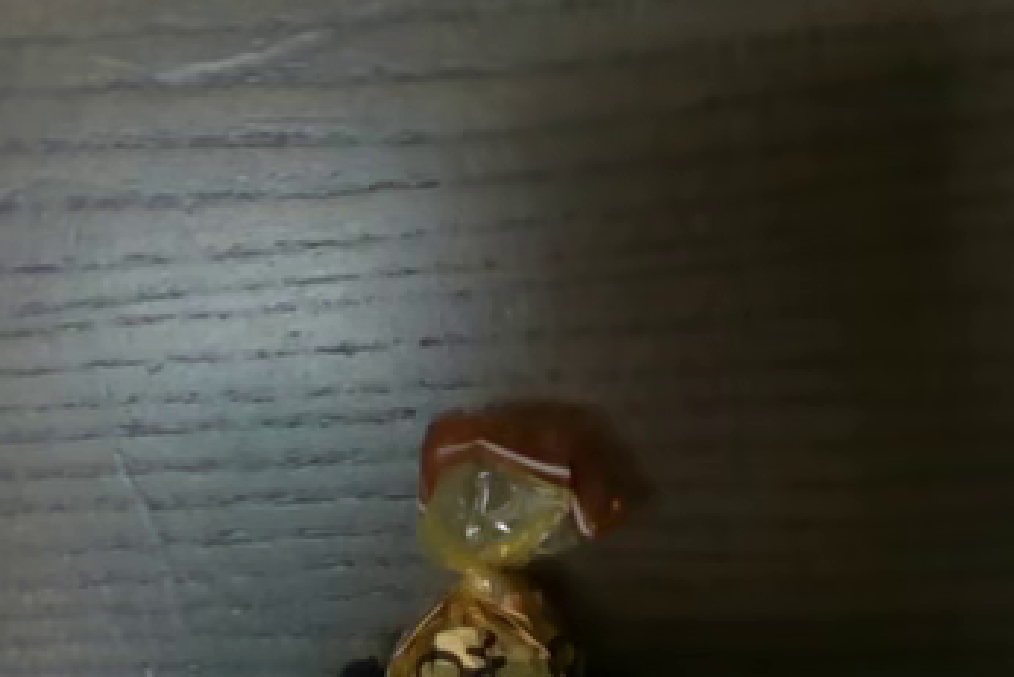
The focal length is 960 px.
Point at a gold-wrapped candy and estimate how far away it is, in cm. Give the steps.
Position in the image: (520, 493)
Opposite edges: (406, 636), (578, 656)
Apparent size = √((578 − 406)² + (656 − 636)²) = 173 px
True size ≈ 1.6 cm
Depth = focal length × true size ÷ apparent size = 960 × 1.6 ÷ 173 = 8.9 cm
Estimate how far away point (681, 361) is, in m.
0.094
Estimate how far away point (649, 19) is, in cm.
9.1
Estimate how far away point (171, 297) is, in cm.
9.6
